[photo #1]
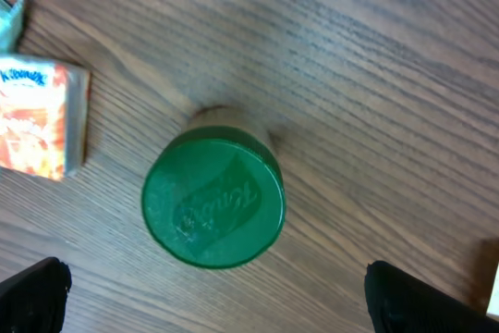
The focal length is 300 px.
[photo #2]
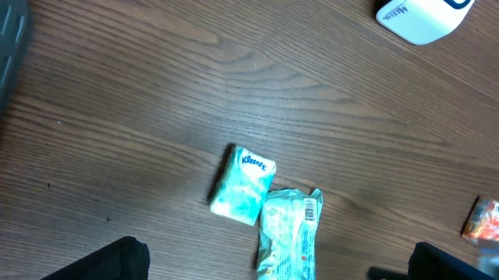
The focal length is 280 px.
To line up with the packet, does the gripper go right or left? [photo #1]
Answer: Left.
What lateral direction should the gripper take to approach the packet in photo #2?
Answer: Right.
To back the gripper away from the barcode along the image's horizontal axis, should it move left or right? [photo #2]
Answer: Left.
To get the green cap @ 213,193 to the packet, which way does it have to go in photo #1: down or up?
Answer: Up.
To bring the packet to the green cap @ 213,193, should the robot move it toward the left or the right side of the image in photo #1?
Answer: Right.
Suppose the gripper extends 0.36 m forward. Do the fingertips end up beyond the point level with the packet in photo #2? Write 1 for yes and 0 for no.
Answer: 1
